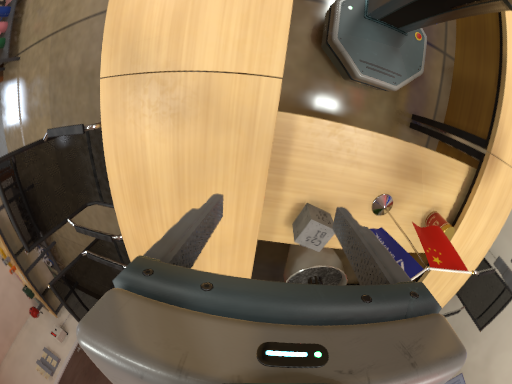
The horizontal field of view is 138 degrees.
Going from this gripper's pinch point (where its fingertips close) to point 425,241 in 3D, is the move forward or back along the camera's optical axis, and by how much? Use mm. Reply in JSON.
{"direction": "forward", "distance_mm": 267}

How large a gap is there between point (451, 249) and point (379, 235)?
0.808 feet

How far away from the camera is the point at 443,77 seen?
2.985 feet

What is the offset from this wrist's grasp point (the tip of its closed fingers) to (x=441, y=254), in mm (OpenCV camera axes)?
(495, 155, 208)

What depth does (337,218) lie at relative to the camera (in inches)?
7.56

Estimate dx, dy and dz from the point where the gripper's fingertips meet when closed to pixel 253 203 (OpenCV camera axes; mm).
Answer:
(-30, 13, 402)

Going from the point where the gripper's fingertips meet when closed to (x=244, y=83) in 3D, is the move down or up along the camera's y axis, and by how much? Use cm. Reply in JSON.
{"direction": "up", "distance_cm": 27.8}

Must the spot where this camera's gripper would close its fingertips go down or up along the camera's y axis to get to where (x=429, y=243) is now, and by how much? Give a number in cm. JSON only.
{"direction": "down", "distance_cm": 13.2}

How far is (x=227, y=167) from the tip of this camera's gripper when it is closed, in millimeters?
380

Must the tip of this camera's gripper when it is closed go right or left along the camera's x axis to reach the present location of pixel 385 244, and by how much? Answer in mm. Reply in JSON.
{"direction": "right", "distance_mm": 326}

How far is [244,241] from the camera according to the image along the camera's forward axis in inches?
26.64

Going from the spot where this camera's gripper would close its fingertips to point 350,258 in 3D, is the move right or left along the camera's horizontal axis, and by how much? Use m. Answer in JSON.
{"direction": "right", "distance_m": 0.048}

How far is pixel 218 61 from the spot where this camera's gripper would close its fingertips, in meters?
0.420

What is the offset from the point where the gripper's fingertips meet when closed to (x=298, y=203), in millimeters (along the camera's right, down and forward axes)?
(118, 18, 488)

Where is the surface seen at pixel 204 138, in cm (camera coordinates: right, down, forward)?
(-13.4, -13.9, 53.0)

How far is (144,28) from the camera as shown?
39.1cm

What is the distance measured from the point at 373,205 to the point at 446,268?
0.346m

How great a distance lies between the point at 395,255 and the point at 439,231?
0.746ft

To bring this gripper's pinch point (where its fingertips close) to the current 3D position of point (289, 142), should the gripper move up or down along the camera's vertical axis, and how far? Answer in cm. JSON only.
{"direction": "up", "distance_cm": 16.4}

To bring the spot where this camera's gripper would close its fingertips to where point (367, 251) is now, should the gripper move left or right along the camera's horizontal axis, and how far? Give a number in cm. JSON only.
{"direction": "right", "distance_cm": 4.9}
